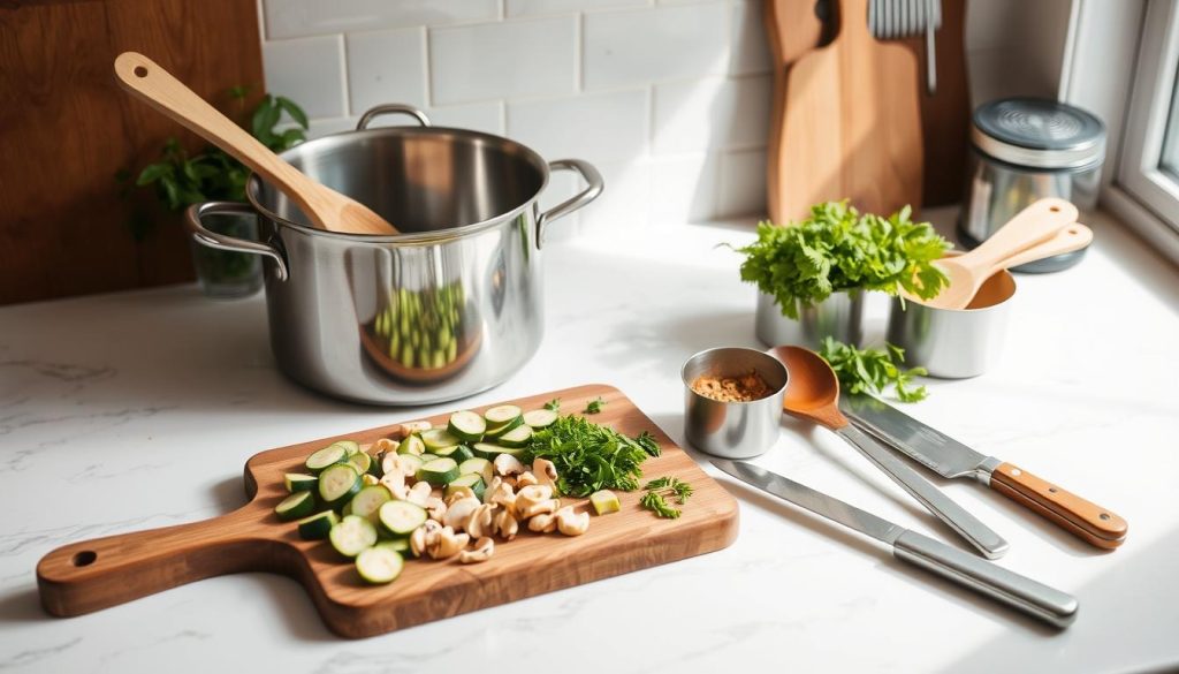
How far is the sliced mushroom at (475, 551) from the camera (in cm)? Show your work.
Edges: (462, 563), (494, 540)
Real size ≈ 3.2 cm
Apparent size = √((494 - 462)² + (563 - 540)²) = 39 px
Focal length ≈ 1260 px
Depth = focal length · real size / apparent size = 1260 · 3.2 / 39 = 103.4 cm
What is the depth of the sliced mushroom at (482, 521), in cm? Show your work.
Edges: (481, 504), (481, 537)
Real size ≈ 2.8 cm
Apparent size = 537 - 504 = 33 px
Depth = focal length · real size / apparent size = 1260 · 2.8 / 33 = 106.9 cm
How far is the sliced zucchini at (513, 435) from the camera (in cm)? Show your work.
Edges: (500, 444), (531, 427)
Real size ≈ 3.3 cm
Apparent size = √((531 - 500)² + (444 - 427)²) = 35 px
Depth = focal length · real size / apparent size = 1260 · 3.3 / 35 = 118.8 cm
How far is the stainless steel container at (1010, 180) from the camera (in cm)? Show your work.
Edges: (1031, 96), (1031, 273)
Real size ≈ 21.6 cm
Apparent size = 273 - 96 = 177 px
Depth = focal length · real size / apparent size = 1260 · 21.6 / 177 = 153.8 cm
